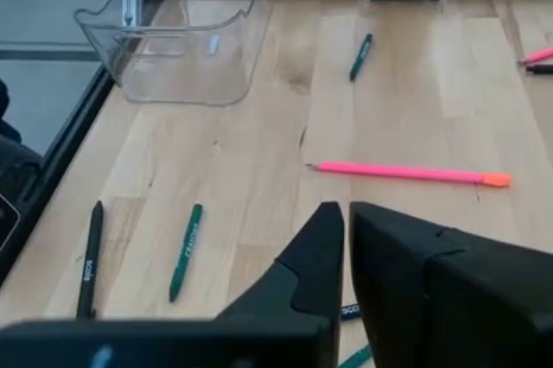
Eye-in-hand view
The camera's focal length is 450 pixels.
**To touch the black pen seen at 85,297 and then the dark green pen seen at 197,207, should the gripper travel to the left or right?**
Right.

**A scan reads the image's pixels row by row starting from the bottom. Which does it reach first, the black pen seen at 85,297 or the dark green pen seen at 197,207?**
The black pen.

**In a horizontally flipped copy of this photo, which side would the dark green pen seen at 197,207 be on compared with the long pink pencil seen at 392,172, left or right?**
Right.

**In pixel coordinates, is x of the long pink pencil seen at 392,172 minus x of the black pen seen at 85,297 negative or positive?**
Positive.

